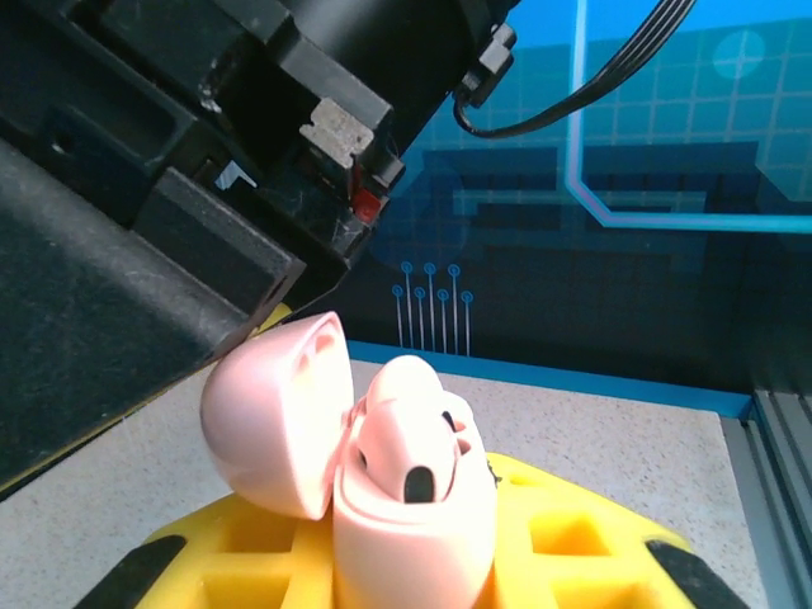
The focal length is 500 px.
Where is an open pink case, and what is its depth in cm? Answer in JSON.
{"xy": [406, 495], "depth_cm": 5.5}
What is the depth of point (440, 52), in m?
0.10
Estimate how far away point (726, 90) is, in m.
0.50
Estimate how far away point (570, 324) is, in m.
0.66
